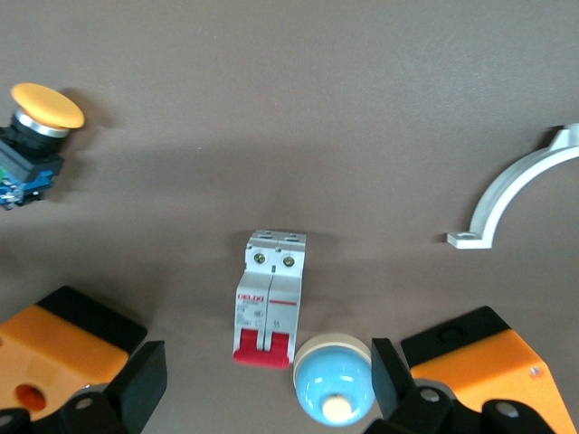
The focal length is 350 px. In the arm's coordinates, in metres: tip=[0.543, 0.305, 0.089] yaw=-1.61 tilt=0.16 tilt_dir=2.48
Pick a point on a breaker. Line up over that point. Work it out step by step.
Breaker: pixel (268, 297)
Going straight down, the gripper lands at: (276, 312)
Offset right in the picture ≈ -0.004 m
Offset up in the picture ≈ 0.008 m
Picture right, in the arm's axes = (cos(yaw), sin(yaw)) = (cos(-1.61), sin(-1.61)) = (-0.039, -0.999)
Picture up, in the arm's axes = (-sin(yaw), cos(yaw)) = (0.999, -0.039)
Move = offset right × picture right + offset up × picture up = -0.004 × (-0.039, -0.999) + 0.008 × (0.999, -0.039) = (0.008, 0.004) m
Target = tip + move = (0.543, 0.305) + (0.008, 0.004) = (0.551, 0.309) m
Length of the move = √(0.008² + 0.004²) = 0.009 m
Lined up already (within 0.02 m)? 0.009 < 0.02, so yes
